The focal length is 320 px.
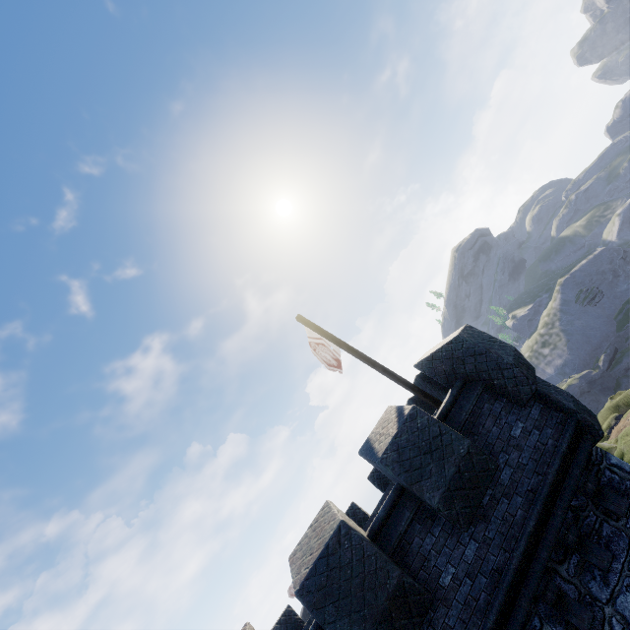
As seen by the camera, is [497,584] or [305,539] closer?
[497,584]

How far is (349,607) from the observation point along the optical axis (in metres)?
4.99

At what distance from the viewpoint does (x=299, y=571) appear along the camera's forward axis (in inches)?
220

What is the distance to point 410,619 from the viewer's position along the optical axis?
494cm

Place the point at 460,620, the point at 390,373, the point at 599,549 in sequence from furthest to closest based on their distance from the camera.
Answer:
the point at 390,373 > the point at 599,549 > the point at 460,620

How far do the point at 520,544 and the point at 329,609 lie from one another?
3404 millimetres

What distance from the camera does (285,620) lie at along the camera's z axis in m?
13.2

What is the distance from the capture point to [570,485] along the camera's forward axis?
581 centimetres

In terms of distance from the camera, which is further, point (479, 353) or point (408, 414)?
point (479, 353)

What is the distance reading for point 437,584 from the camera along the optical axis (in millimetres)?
5359

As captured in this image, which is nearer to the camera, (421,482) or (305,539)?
(421,482)

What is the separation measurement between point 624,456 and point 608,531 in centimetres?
4377

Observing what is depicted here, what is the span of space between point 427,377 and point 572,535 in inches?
178

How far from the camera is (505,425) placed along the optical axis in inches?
252

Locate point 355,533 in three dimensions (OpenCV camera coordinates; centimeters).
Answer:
(71, 379, 548)

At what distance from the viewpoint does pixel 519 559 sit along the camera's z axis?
5.30m

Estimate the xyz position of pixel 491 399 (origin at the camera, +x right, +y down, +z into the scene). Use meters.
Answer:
(3.76, 1.79, 6.71)

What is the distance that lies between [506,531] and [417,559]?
165cm

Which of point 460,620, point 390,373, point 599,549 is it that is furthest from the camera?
point 390,373

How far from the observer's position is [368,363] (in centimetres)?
873

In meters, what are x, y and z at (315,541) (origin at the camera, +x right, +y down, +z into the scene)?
(0.01, 4.23, 5.88)

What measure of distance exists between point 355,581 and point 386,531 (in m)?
1.04

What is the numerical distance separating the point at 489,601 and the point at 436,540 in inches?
41.5
